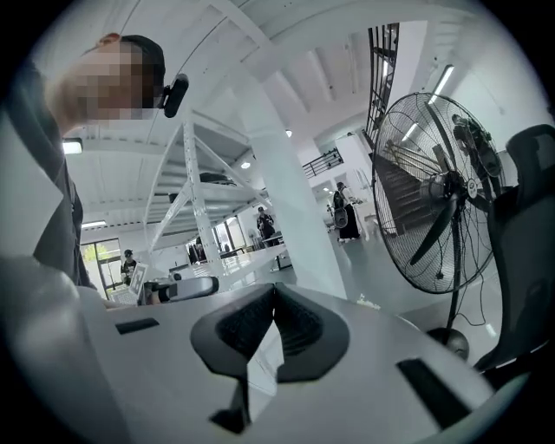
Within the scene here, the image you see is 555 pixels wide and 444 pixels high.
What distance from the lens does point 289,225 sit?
76.0 centimetres

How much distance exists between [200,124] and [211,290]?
864mm

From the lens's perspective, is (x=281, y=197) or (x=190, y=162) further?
(x=281, y=197)

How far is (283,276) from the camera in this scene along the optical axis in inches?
98.41

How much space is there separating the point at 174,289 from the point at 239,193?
70.6cm

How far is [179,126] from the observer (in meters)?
0.52

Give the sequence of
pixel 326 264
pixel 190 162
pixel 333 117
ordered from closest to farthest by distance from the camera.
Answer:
1. pixel 190 162
2. pixel 326 264
3. pixel 333 117

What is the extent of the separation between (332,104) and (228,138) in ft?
19.83

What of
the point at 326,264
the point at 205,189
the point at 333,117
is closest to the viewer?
the point at 205,189

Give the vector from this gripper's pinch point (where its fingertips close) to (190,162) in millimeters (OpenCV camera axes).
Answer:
(-351, -287, 345)

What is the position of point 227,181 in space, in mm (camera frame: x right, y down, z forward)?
(-366, -277, 894)

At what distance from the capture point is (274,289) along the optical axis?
9.5 centimetres

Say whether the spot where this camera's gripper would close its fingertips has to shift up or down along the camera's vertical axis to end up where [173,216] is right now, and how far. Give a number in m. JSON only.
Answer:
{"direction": "up", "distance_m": 0.073}

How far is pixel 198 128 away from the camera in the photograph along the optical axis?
61.4 cm

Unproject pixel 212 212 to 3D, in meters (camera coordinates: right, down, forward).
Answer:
(-0.538, -0.057, 0.999)

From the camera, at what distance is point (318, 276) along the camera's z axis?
2.330ft

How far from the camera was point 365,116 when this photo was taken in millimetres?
4055

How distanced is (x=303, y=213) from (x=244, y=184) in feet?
1.23

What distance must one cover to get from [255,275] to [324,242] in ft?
9.21

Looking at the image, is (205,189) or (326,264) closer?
(205,189)

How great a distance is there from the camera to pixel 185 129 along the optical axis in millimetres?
473

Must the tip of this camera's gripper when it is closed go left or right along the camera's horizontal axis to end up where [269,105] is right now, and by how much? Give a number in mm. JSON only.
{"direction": "left", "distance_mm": 63}

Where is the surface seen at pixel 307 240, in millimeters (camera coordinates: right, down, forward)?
(165, 117, 725)

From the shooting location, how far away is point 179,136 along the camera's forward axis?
0.57 metres

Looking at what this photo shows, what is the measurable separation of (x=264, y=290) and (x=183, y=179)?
131.9cm

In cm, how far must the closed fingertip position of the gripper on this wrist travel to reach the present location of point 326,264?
70.8

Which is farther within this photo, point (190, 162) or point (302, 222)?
point (302, 222)
